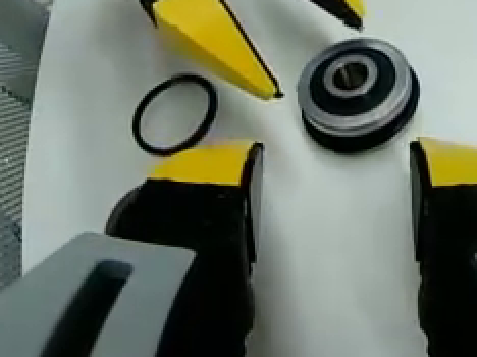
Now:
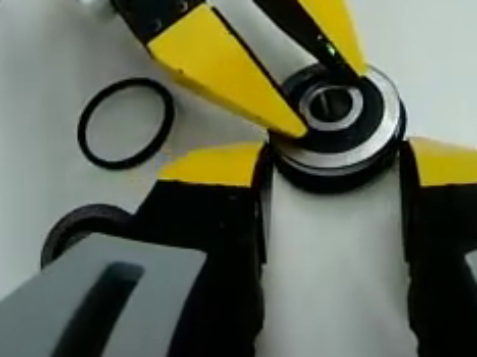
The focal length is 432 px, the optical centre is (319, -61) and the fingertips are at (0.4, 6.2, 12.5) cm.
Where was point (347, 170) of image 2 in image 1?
[364, 130]
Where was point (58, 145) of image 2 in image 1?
[114, 138]
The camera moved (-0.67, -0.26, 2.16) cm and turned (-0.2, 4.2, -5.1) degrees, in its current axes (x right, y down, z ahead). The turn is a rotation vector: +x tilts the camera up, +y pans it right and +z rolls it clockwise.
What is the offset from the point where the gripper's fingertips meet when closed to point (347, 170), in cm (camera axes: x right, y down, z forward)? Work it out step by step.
Match in image 1: (364, 130)
Lens distortion: too large to triangulate
Depth ≈ 10.8 cm
Right of the camera ≈ 0.8 cm
Down from the camera ≈ 6.5 cm
From the fingertips = (right, down, depth) − fingertips = (0.8, 6.5, 10.8) − (0.4, 6.2, 12.5) = (0.4, 0.3, -1.7) cm
Between the fingers? yes
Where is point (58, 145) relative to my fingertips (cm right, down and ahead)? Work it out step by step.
Match in image 1: (114, 138)
Lens distortion: too large to triangulate
Depth ≈ 13.8 cm
Right of the camera ≈ -10.7 cm
Down from the camera ≈ 8.5 cm
From the fingertips = (right, down, depth) − fingertips = (-10.7, 8.5, 13.8) − (0.4, 6.2, 12.5) = (-11.1, 2.3, 1.3) cm
Between the fingers? no
